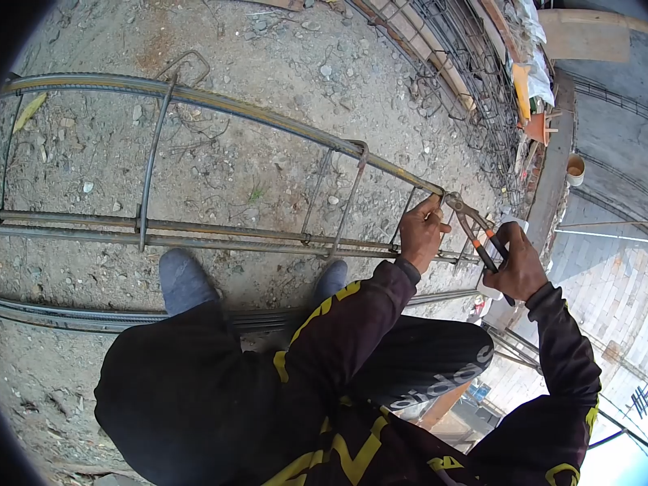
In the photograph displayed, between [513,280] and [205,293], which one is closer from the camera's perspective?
[513,280]

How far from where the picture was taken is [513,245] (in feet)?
0.965

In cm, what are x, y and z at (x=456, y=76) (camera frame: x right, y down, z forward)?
(40.5, -54.1, 58.2)

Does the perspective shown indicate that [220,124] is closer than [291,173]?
Yes

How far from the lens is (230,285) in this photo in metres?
0.496

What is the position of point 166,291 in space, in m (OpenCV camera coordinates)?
(-0.293, 0.086, 0.386)

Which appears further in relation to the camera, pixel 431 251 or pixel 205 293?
pixel 205 293

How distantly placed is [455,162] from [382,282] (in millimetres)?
798

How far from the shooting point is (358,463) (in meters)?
0.155

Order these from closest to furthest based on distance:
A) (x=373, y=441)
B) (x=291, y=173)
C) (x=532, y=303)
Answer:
(x=373, y=441)
(x=532, y=303)
(x=291, y=173)

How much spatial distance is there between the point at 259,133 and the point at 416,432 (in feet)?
1.742

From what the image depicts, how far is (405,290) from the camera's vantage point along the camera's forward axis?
1.092 ft

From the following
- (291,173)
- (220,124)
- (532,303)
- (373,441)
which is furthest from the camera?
(291,173)

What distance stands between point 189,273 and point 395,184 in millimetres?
605

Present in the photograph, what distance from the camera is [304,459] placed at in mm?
142

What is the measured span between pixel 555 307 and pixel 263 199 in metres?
0.546

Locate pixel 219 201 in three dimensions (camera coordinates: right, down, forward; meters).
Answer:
(-0.198, -0.077, 0.437)

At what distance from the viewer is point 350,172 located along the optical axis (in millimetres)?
605

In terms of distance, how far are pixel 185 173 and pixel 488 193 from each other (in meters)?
1.399

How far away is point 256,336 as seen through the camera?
581 mm

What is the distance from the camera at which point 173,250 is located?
0.373 meters

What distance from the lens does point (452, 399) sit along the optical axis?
6.709 ft

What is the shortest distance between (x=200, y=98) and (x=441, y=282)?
1.256m
